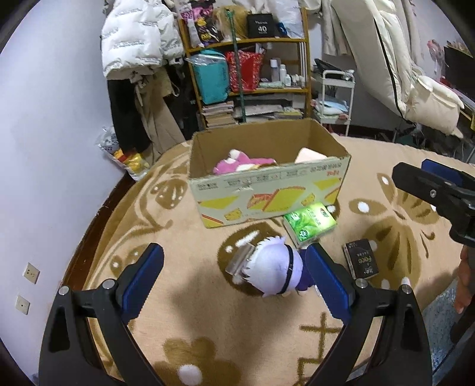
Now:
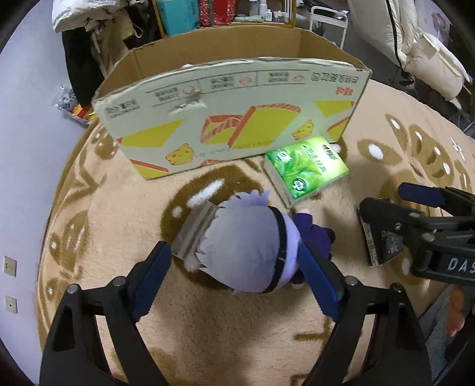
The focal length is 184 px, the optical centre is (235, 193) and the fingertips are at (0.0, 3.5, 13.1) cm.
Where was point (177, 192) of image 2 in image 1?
[228, 237]
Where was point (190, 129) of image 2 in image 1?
[242, 200]
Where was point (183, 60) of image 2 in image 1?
[231, 145]
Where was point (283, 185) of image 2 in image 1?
[294, 234]
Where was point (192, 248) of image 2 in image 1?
[237, 270]
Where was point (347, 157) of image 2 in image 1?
[340, 214]
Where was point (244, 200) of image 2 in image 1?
[271, 241]
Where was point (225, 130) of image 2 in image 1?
[261, 201]
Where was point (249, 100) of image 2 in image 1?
[276, 186]
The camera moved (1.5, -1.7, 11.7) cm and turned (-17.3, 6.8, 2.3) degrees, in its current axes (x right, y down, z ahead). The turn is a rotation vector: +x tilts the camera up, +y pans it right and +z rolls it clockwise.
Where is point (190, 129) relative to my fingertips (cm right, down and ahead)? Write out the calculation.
Match in image 1: (242, 200)
Lens distortion: too large to triangulate
Estimated depth ≈ 14.0 cm
Right of the camera ≈ -3.6 cm
Down from the camera ≈ -5.3 cm
Offset = (right, down, depth) - fingertips = (-3.6, -5.3, 14.0) - (0.0, 3.5, 13.1) = (-3.6, -8.8, 0.9) cm
Between the fingers? no
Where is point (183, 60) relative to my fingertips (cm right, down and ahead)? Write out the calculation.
Match in image 1: (231, 145)
Lens distortion: too large to triangulate
Estimated depth ≈ 19.1 cm
Right of the camera ≈ -6.9 cm
Down from the camera ≈ -17.9 cm
Offset = (right, down, depth) - fingertips = (-6.9, -17.9, 19.1) - (0.0, 3.5, 13.1) = (-6.9, -21.4, 6.0) cm
Between the fingers? no
